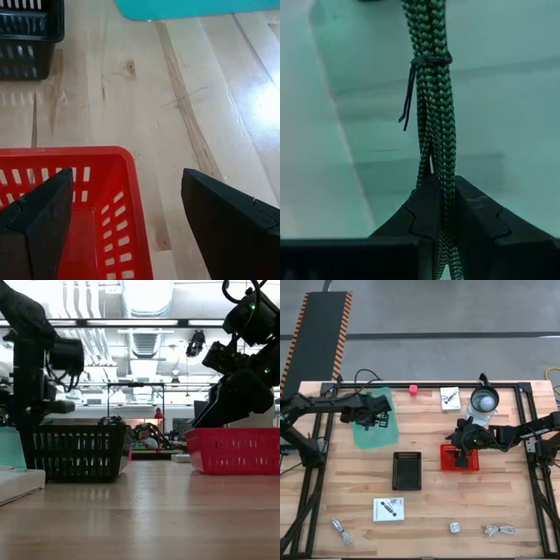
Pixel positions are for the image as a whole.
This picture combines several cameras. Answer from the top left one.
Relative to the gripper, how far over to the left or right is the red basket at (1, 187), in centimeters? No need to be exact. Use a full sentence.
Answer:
The lateral offset of the red basket at (1, 187) from the gripper fingertips is 7cm left.
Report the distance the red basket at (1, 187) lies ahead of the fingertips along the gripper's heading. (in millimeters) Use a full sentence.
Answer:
The red basket at (1, 187) lies ahead of the gripper tips, along the gripper axis, by 19mm.
